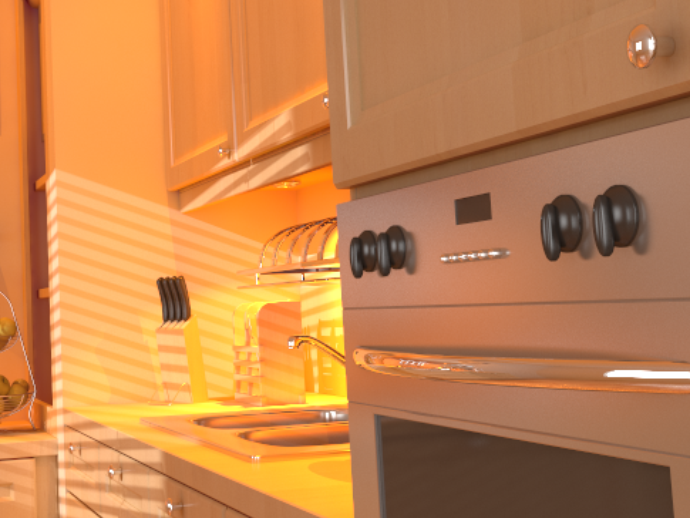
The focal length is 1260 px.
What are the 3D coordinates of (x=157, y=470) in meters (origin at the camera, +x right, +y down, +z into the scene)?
(-0.30, 0.34, 2.05)

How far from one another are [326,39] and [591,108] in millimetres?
479

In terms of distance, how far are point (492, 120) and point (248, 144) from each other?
1.49 meters

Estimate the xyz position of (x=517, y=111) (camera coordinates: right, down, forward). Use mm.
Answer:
(121, -105, 906)

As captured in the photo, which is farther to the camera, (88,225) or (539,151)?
(88,225)

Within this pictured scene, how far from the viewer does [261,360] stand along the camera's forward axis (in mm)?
2731

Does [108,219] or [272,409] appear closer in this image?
[272,409]

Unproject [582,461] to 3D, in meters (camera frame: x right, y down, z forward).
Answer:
(0.15, 0.13, 0.86)

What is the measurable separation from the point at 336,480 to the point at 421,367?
629mm

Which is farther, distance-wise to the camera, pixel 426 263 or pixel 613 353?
pixel 426 263

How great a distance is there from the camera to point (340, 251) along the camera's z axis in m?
1.24

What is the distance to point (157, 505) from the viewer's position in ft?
6.64

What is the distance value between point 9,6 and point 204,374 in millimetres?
1389

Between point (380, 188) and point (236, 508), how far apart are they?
1.92 feet

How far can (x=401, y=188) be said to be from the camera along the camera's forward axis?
1103mm

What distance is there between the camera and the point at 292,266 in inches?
90.1

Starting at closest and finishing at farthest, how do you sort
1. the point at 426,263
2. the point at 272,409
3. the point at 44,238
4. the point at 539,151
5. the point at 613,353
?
1. the point at 613,353
2. the point at 539,151
3. the point at 426,263
4. the point at 272,409
5. the point at 44,238

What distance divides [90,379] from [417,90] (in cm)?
203

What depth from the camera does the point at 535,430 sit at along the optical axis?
91cm

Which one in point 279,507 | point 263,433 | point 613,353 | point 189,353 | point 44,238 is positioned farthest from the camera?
point 44,238

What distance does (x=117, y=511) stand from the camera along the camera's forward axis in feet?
7.66

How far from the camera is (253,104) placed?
7.83 ft

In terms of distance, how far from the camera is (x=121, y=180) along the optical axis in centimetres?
299
